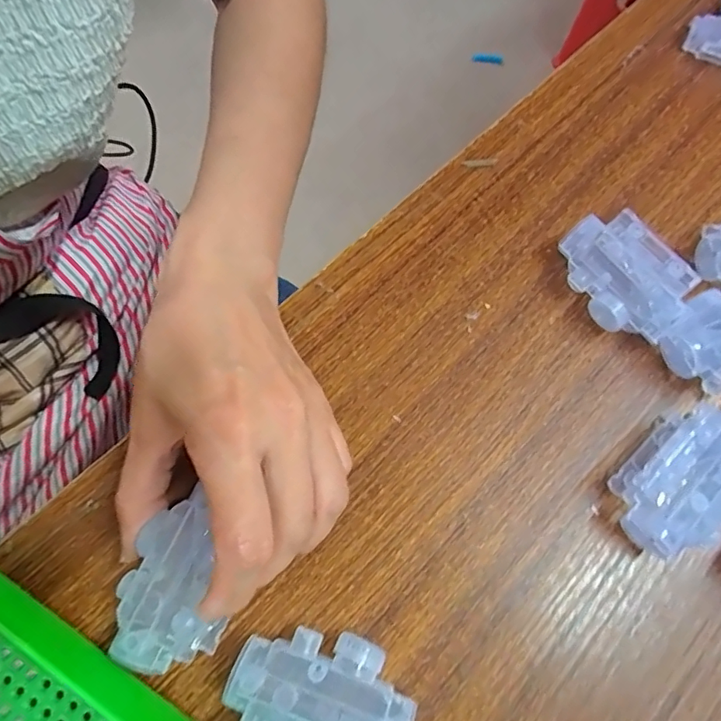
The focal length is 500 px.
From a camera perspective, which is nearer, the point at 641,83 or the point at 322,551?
the point at 322,551

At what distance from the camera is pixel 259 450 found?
18.8 cm

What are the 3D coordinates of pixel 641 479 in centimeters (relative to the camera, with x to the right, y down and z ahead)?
(11.7, 5.0, 20.0)

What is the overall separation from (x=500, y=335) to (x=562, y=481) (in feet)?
0.256

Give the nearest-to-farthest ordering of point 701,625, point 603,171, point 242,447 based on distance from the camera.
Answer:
point 242,447
point 701,625
point 603,171

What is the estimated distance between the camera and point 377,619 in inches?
8.63

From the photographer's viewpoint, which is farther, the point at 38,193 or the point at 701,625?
the point at 38,193

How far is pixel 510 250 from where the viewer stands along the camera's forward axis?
271 mm

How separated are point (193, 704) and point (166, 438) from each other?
0.111 meters

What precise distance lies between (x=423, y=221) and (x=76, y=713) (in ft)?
0.891

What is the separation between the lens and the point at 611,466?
23.2cm

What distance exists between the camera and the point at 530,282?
26.4cm

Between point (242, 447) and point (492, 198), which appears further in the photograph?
point (492, 198)

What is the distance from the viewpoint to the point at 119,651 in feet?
0.649

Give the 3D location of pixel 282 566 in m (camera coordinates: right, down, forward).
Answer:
(-0.030, 0.081, 0.201)

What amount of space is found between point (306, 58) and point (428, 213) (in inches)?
4.36

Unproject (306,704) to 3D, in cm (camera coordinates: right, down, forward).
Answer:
(-1.9, 12.6, 18.8)

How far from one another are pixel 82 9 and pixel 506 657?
0.309 metres

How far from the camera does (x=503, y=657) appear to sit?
21.0 cm

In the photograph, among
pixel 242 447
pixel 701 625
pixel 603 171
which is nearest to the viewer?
pixel 242 447

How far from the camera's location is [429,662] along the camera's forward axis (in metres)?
0.212

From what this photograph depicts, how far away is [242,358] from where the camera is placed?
200 millimetres

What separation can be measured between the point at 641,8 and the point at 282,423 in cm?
40.9
